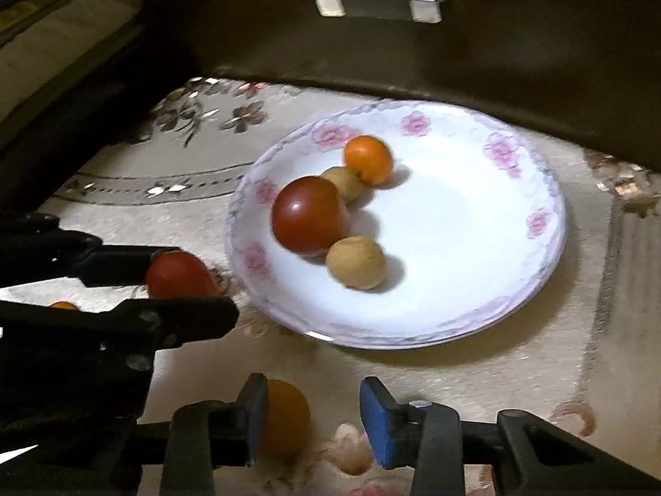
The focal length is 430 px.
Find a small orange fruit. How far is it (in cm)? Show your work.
Position in the image: (368, 156)
Edges: (350, 140), (389, 176)
Size in pixels = √((389 − 350)² + (176 − 140)²) = 53 px
Actual size ≈ 3.2 cm
Distance from the camera = focal length × actual size / size in pixels = 430 × 3.2 / 53 = 26.0 cm
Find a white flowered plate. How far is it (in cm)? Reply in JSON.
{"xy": [467, 221], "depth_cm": 22.4}
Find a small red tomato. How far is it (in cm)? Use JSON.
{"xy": [175, 273], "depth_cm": 17.1}
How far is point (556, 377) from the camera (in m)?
0.168
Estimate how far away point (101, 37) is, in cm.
34.6
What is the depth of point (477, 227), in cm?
21.9
